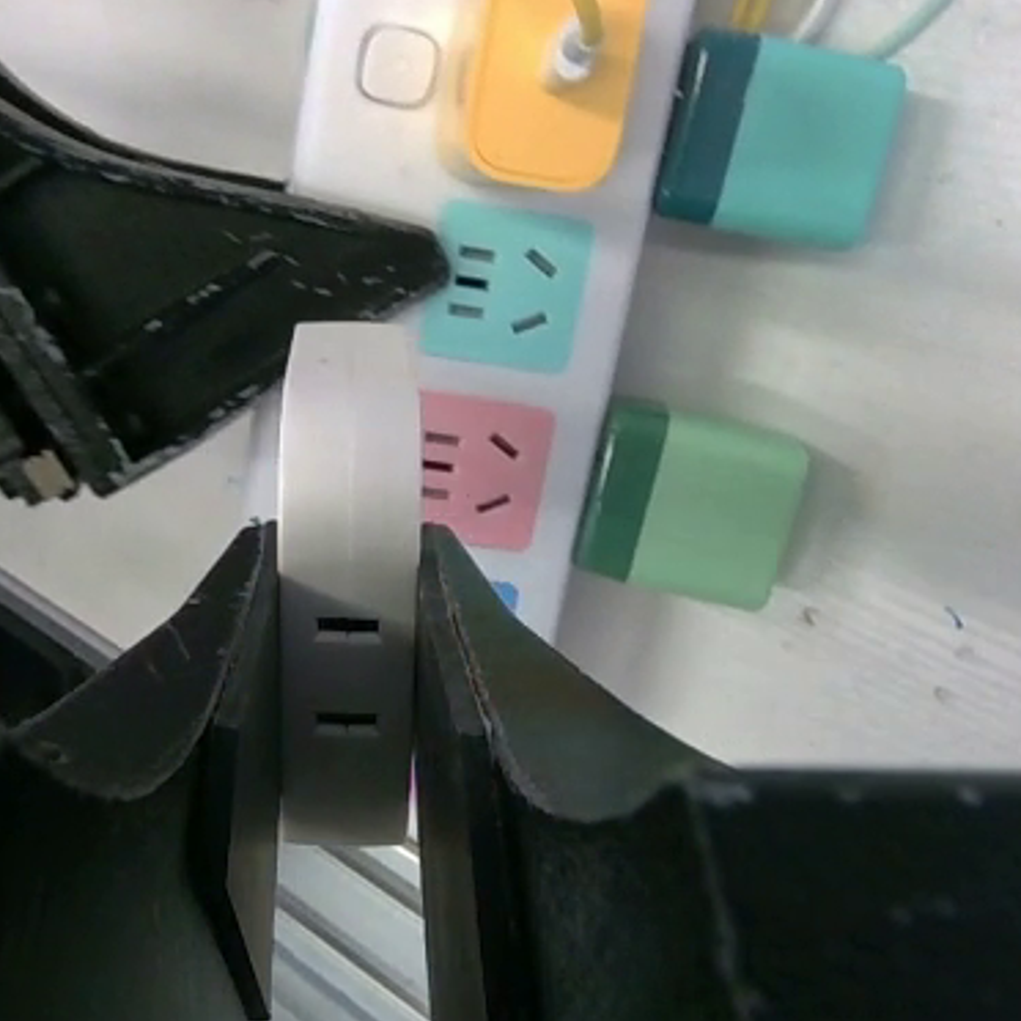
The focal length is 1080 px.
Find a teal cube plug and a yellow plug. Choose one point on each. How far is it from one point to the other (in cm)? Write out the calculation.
Teal cube plug: at (786, 124), depth ~ 22.1 cm
Yellow plug: at (522, 130), depth ~ 18.8 cm
Difference across the image ~ 6.0 cm
Depth difference = 22.1 - 18.8 = 3.3 cm
Straight-line distance = sqrt(difference across the image**2 + depth difference**2) = sqrt(6.0**2 + 3.3**2) = 6.8 cm
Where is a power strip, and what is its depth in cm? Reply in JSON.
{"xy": [517, 363], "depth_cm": 23.8}
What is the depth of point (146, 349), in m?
0.214
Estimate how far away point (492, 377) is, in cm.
23.9
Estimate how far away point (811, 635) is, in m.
0.259
